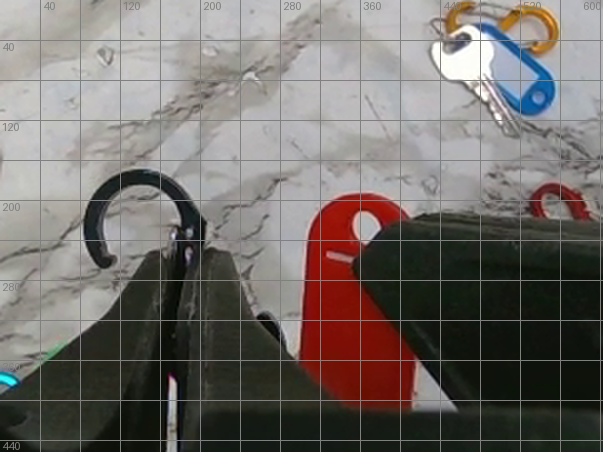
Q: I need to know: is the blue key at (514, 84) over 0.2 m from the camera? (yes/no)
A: Yes
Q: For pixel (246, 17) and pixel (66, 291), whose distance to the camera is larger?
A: Pixel (246, 17)
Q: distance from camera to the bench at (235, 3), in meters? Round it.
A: ~0.32 m
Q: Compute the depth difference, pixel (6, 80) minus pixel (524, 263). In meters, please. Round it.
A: ~0.16 m
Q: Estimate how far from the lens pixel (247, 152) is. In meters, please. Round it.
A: ~0.30 m
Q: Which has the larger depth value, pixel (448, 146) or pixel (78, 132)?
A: Pixel (448, 146)
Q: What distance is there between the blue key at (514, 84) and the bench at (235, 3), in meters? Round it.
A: ~0.12 m
